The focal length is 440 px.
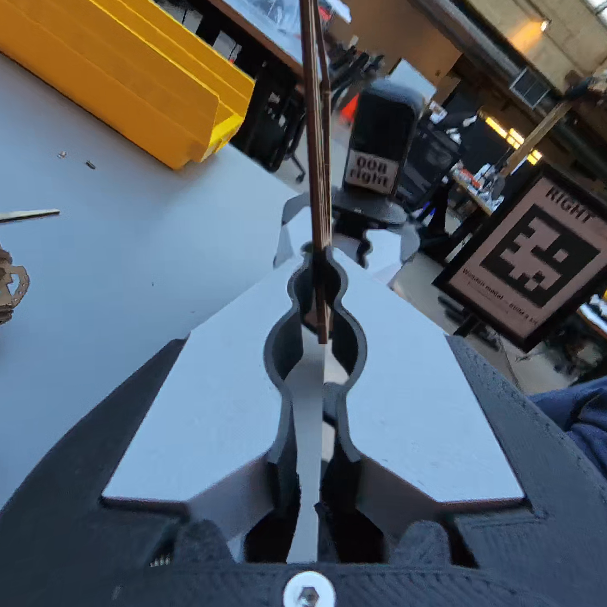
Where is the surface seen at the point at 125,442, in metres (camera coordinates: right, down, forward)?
(-0.029, 0.023, 0.075)

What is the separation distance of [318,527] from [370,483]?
234mm

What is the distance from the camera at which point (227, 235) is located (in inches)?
18.79

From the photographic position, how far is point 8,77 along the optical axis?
43.6 centimetres

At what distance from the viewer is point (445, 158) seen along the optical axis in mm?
3420

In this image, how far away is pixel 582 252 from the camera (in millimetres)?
798

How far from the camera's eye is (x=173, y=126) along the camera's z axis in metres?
0.476

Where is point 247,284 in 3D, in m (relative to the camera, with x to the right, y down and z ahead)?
(-0.053, -0.020, 0.432)

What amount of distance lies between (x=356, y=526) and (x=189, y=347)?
249 mm

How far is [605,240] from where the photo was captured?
0.777 m

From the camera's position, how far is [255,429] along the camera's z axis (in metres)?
0.076

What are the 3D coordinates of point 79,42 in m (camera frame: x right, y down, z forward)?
(-0.221, -0.262, 0.441)

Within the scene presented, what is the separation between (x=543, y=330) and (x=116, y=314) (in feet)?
2.780

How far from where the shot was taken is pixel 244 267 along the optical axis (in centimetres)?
45.0

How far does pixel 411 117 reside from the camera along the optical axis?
0.299 metres
